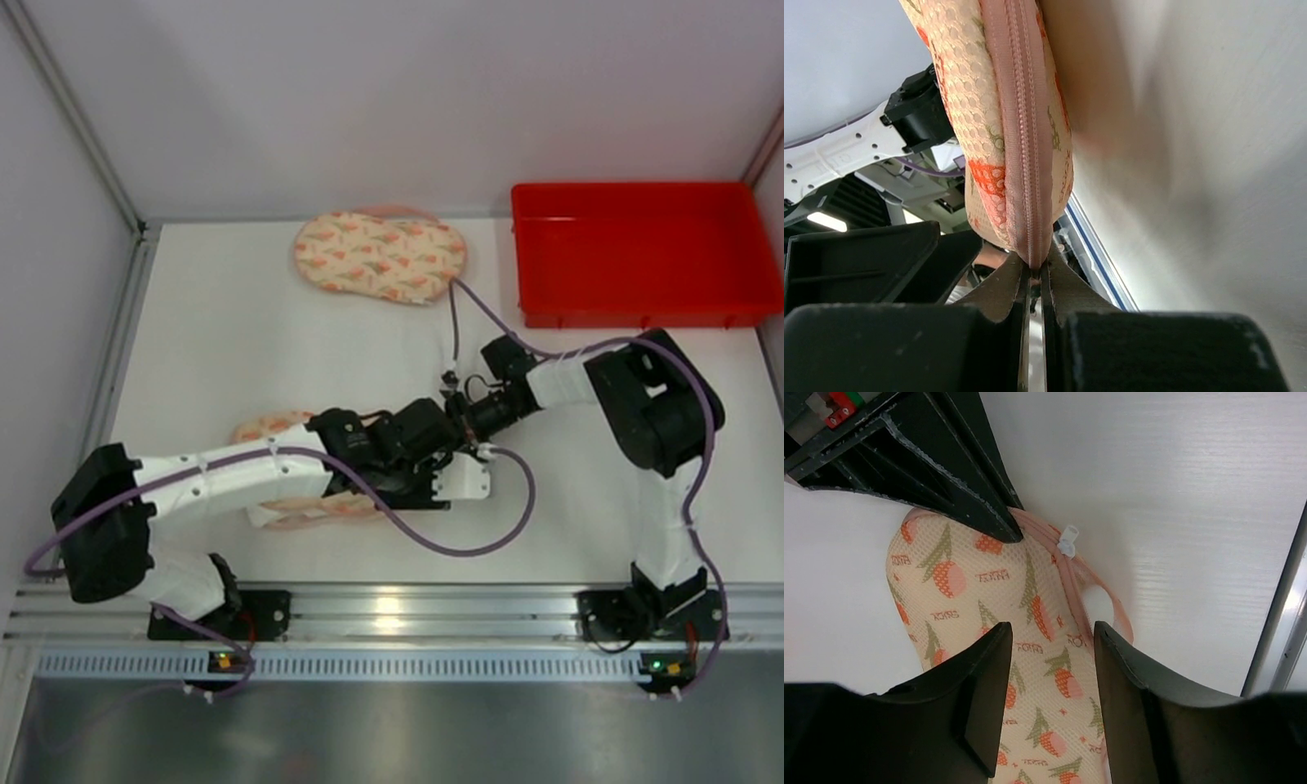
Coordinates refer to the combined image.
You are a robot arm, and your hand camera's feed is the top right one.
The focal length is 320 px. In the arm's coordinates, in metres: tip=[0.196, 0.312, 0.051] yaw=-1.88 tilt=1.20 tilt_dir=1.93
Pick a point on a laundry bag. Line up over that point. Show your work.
Laundry bag: at (1004, 123)
Going straight down, the gripper lands at: (1120, 201)
Gap right in the picture: about -0.038 m
Gap up in the picture: about 0.058 m
Picture right, in the arm's axes = (cos(yaw), sin(yaw)) = (cos(-1.88), sin(-1.88)) = (-0.304, -0.953)
Picture up, in the arm's axes = (-sin(yaw), cos(yaw)) = (0.953, -0.304)
Move = gap right * picture right + gap up * picture up = -0.038 * (-0.304, -0.953) + 0.058 * (0.953, -0.304) = (0.067, 0.019) m
Target = tip + move = (0.196, 0.312) + (0.067, 0.019) = (0.263, 0.331) m
Distance to move = sqrt(0.067^2 + 0.019^2) = 0.070 m
Lined up to begin with (within 0.02 m)? 0.070 >= 0.02, so no
